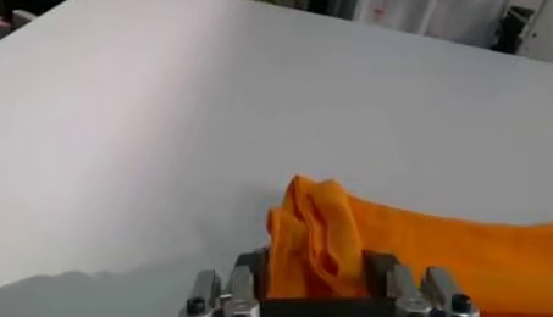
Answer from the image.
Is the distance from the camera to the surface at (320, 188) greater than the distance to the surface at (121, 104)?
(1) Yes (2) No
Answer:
2
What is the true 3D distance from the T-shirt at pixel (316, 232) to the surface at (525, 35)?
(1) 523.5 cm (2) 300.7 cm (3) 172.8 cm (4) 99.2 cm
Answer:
3
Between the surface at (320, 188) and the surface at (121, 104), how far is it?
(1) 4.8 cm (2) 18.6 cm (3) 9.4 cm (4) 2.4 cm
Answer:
2
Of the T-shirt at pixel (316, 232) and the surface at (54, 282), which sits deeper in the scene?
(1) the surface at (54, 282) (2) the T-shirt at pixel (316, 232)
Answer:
2
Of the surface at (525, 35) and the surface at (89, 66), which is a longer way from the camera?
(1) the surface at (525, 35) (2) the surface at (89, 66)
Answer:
1
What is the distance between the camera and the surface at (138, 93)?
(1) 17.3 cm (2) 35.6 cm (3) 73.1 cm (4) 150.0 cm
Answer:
2
